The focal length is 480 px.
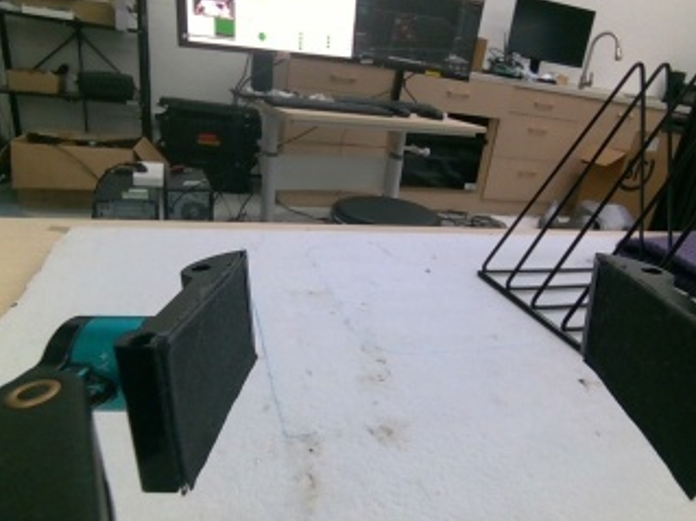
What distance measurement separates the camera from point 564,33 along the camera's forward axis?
315.4cm

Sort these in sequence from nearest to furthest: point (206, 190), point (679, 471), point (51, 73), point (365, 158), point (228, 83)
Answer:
point (679, 471) < point (206, 190) < point (365, 158) < point (51, 73) < point (228, 83)

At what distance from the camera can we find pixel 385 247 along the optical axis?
1.390ft

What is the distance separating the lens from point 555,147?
306.6cm

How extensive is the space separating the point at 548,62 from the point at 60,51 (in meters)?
3.053

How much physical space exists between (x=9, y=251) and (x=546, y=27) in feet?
11.594

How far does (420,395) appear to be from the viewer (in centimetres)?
23.4

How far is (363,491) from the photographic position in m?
0.178

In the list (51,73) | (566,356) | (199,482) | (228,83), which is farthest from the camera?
(228,83)

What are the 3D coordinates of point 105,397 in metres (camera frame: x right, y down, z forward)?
(-0.037, 0.021, 0.075)

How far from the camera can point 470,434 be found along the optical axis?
0.211 meters

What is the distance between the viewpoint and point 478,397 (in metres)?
0.237

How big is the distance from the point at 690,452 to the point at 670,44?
4.460 metres

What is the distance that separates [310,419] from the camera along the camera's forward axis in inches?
8.31

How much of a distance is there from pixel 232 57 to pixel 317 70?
0.705m

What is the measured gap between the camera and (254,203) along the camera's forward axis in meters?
2.633

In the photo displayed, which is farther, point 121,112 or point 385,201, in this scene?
point 121,112

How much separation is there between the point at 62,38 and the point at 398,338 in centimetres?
319.4

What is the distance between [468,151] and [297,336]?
288.3cm

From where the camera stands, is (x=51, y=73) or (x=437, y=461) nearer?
(x=437, y=461)

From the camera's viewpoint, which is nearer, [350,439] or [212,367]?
[212,367]

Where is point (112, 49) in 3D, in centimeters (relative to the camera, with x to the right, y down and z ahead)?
(-135.6, -122.2, 278.9)

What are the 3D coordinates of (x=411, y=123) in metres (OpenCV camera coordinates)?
(0.216, -0.465, 1.592)
